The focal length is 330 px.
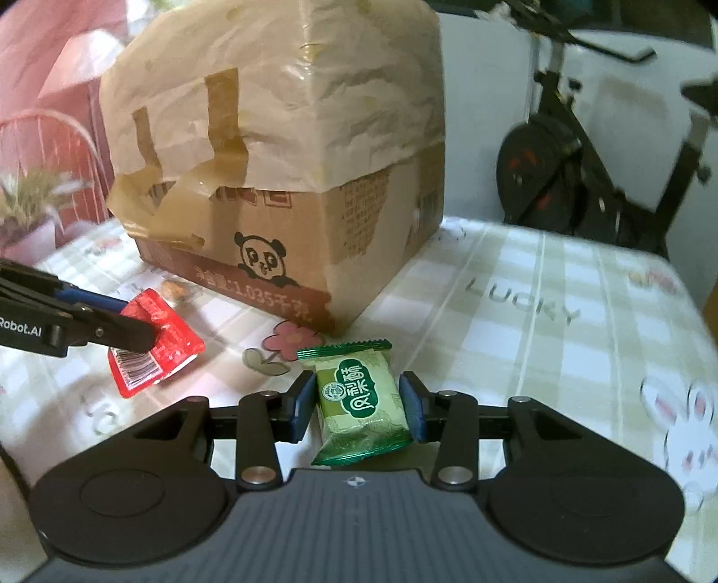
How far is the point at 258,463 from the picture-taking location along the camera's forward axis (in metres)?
0.060

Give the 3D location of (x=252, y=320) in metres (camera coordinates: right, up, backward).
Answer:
(-0.074, -0.017, -0.229)

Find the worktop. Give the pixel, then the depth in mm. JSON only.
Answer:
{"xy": [538, 358], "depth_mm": 177}

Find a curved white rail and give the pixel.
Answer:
(59, 130)

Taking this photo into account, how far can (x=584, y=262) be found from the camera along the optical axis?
0.871ft

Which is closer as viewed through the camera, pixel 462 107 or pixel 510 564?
pixel 510 564

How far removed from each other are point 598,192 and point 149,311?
35.82 inches

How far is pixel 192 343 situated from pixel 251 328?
0.057 metres

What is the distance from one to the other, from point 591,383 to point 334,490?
0.564 ft

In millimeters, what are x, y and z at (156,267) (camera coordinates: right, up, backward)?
(-216, 32, -316)

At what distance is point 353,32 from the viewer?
0.415ft

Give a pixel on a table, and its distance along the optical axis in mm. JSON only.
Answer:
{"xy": [515, 314], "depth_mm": 213}

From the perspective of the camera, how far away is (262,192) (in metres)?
0.170

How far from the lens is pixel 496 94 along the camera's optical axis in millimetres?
1151

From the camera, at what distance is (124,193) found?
0.162m

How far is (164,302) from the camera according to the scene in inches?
7.21

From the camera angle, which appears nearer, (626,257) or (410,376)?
(410,376)

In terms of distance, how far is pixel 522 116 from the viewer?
121.7cm

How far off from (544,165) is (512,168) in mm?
210

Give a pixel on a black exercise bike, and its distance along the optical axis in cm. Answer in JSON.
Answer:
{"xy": [579, 179], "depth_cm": 86.9}

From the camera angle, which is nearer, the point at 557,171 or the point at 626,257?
the point at 626,257

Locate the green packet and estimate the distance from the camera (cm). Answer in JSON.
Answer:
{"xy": [361, 403], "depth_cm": 12.5}
